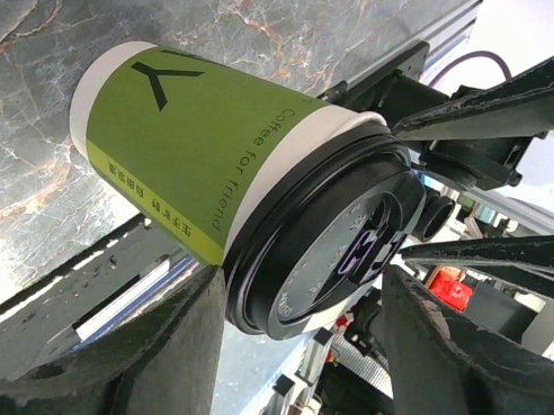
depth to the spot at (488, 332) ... 0.087 metres
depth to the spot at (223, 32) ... 0.254 metres
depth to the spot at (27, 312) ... 0.239 metres
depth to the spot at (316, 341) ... 0.814 metres
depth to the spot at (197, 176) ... 0.160 metres
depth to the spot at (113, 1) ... 0.193 metres
